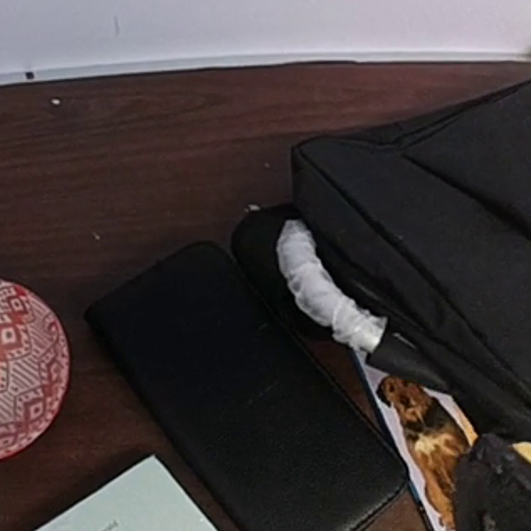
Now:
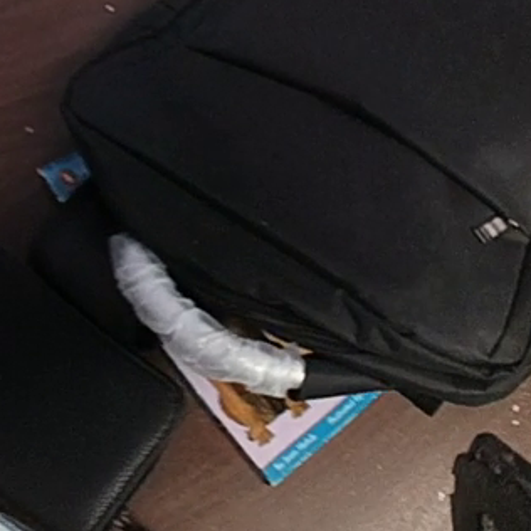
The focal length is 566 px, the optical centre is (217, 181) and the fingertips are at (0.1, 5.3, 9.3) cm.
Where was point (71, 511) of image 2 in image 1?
out of view
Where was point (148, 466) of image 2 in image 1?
[361, 529]
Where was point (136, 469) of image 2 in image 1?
[353, 529]
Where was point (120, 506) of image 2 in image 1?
out of view
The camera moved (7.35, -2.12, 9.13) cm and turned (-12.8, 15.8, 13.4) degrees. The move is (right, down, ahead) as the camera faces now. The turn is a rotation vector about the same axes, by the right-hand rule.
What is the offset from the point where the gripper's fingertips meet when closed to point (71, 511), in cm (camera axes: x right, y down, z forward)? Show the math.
Match in image 1: out of view, so can't triangulate
Estimated depth ~ 23.4 cm
Right of the camera ~ -7.0 cm
Down from the camera ~ 15.8 cm
Offset = (right, down, depth) - fingertips = (-7.0, 15.8, 23.4) - (0.1, 5.3, 9.3) = (-7.1, 10.5, 14.1) cm
Would the fingertips close on that exact spot? no
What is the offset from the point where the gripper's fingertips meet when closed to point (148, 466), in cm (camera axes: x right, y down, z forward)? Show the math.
Match in image 1: (361, 529)
Lens distortion: too large to triangulate
Estimated depth ~ 25.3 cm
Right of the camera ~ -3.4 cm
Down from the camera ~ 14.0 cm
Offset = (right, down, depth) - fingertips = (-3.4, 14.0, 25.3) - (0.1, 5.3, 9.3) = (-3.5, 8.7, 16.0) cm
Would the fingertips close on that exact spot? no
